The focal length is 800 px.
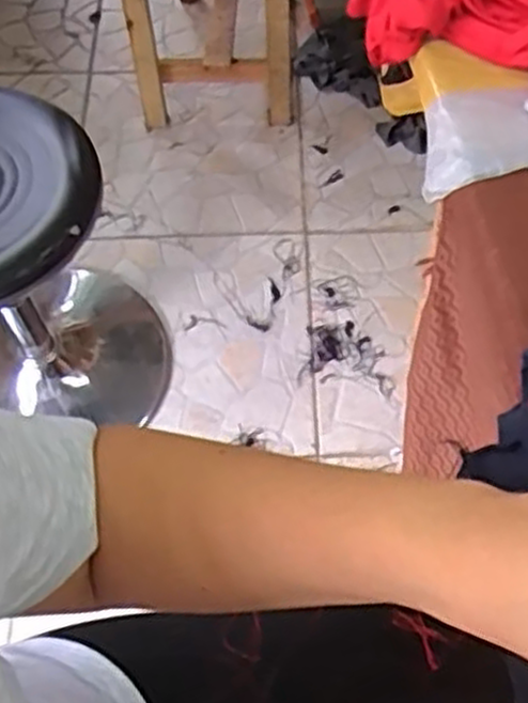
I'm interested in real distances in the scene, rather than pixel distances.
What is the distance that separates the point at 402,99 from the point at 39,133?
17.82 inches

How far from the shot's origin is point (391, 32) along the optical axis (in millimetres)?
713

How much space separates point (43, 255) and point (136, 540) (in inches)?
23.07

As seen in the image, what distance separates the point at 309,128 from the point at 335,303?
15.82 inches

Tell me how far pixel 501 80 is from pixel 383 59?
0.116 m

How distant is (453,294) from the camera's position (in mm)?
702

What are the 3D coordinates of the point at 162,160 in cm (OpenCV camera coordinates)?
(-18.7, -36.7, 151.4)

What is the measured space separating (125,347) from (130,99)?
55.5 cm

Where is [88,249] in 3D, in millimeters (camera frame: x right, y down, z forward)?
(-304, -185, 1425)

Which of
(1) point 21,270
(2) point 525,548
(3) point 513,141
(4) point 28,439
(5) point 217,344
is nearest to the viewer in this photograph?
(2) point 525,548

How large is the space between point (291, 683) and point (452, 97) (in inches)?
19.10

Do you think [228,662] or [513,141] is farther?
[513,141]

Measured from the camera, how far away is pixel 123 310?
1.444 metres

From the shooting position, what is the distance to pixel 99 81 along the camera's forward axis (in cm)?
161.4

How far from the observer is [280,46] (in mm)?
1400

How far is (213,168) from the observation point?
1.505m

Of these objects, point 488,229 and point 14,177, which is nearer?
point 488,229

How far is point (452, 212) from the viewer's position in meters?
0.642

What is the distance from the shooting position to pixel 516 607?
0.228 meters

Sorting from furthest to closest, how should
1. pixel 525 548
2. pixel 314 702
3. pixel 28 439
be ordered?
pixel 314 702 → pixel 28 439 → pixel 525 548

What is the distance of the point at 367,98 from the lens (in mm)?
1551

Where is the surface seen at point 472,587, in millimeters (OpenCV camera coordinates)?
(63, 69, 237)
